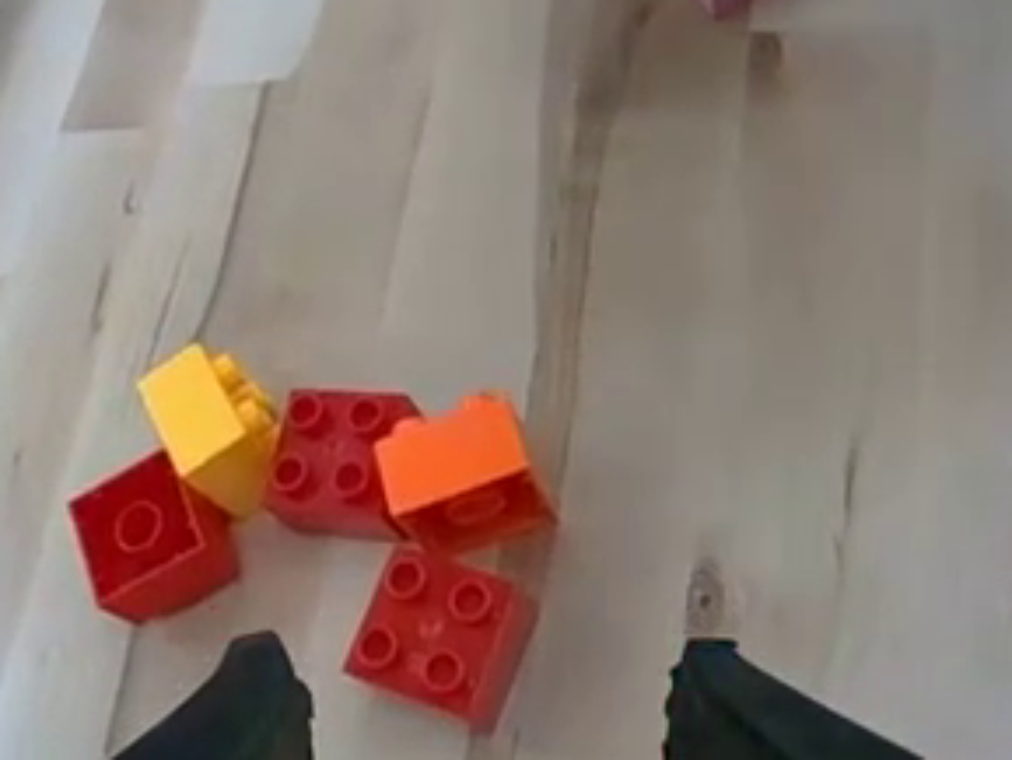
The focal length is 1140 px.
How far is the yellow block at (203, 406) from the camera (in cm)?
28.5
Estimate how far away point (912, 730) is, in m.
0.225
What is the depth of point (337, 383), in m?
0.303
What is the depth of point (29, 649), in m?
0.306
